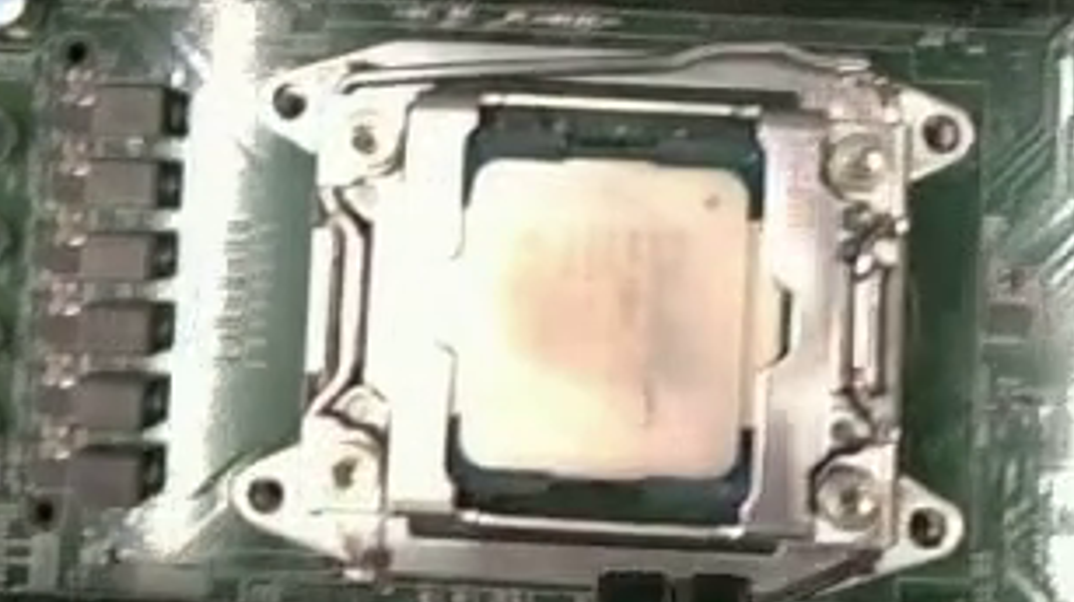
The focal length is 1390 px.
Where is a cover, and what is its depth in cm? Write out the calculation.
Position in the image: (848, 299)
Opposite edges: (548, 585), (557, 46)
Size in the image = √((557 - 548)² + (585 - 46)²) = 539 px
Physical size ≈ 7.6 cm
Depth = focal length · physical size / size in the image = 1390 · 7.6 / 539 = 19.6 cm
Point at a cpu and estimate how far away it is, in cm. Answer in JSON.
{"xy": [603, 313], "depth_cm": 19.2}
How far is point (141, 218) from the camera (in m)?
0.200
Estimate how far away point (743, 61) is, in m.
0.200
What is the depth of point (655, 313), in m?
0.192
